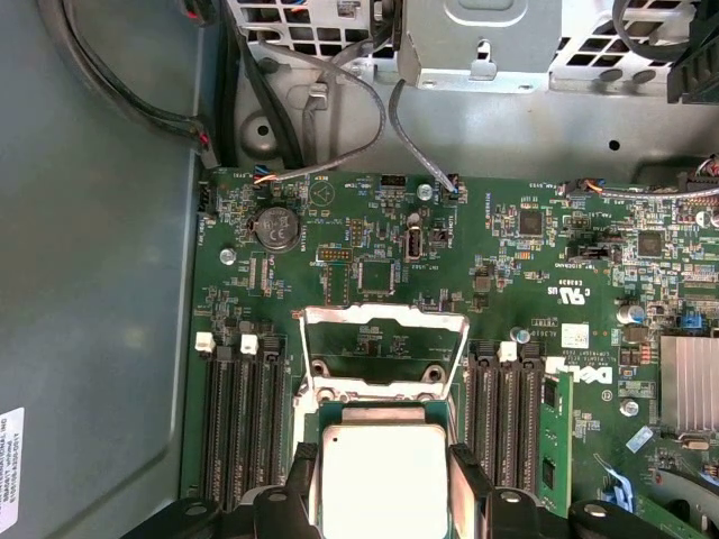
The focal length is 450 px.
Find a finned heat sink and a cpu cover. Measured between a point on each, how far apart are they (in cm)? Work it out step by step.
Finned heat sink: pixel (691, 381), depth ≈ 19.8 cm
Cpu cover: pixel (383, 318), depth ≈ 21.2 cm
Gap in the image plane ≈ 14.1 cm
Depth gap = 21.2 − 19.8 = 1.4 cm
Distance = √(gap in the image plane² + depth gap²) = √(14.1² + 1.4²) = 14.2 cm
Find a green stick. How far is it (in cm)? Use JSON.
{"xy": [554, 439], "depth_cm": 18.8}
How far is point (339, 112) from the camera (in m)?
0.238
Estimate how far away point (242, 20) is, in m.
0.201
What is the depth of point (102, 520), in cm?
15.2
